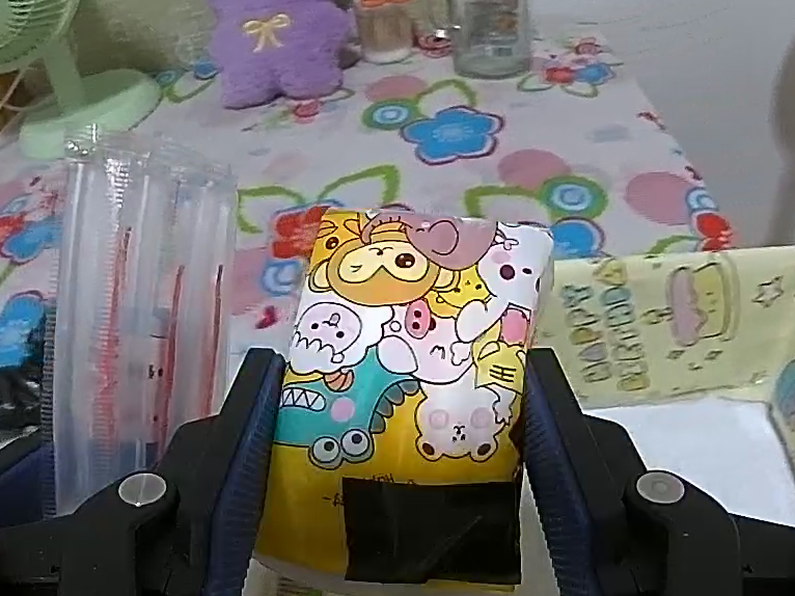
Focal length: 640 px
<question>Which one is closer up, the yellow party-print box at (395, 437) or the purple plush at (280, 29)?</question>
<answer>the yellow party-print box</answer>
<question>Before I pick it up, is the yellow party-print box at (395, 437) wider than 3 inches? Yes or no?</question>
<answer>no</answer>
